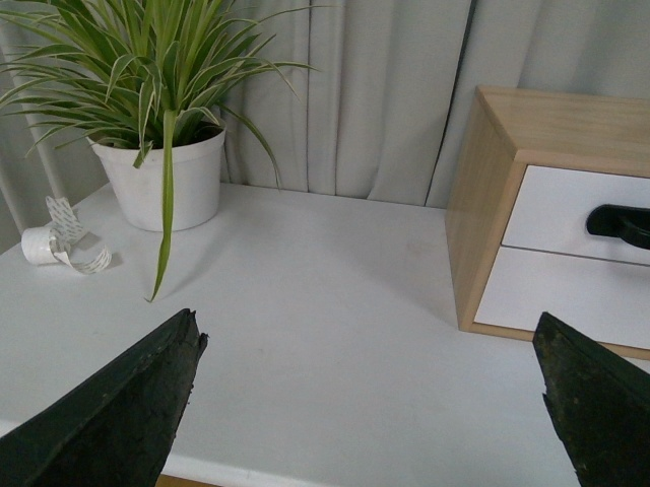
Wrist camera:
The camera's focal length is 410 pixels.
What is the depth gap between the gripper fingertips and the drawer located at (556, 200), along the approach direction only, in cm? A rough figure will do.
Something like 24 cm.
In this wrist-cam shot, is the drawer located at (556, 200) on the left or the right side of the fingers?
Right, judging by the image.
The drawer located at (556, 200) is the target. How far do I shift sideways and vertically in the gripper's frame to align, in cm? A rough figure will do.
Go 19 cm right and 7 cm down.
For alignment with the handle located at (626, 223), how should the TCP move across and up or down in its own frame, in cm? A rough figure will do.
Shift 24 cm right and 8 cm down.
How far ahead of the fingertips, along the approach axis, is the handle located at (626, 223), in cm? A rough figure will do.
Around 21 cm forward.
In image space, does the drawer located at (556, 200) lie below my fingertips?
No.
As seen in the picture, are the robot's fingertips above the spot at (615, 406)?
Yes.
